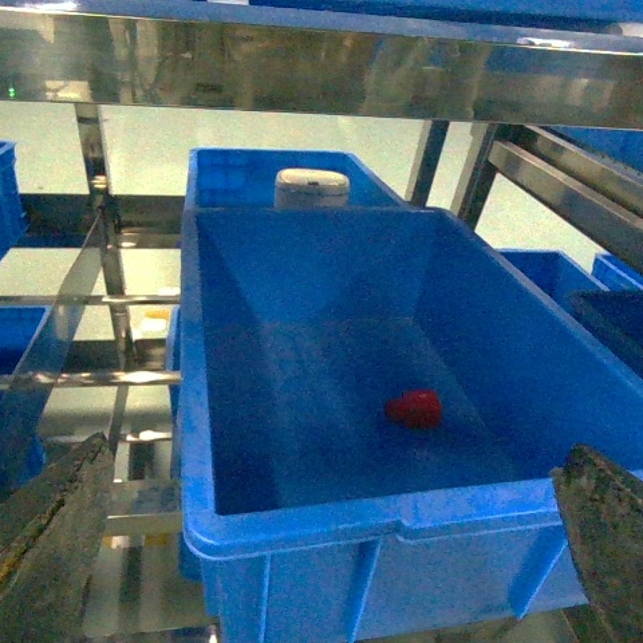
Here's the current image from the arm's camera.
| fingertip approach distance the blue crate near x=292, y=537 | 11 cm |
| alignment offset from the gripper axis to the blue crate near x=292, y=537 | 1 cm left, then 16 cm down |
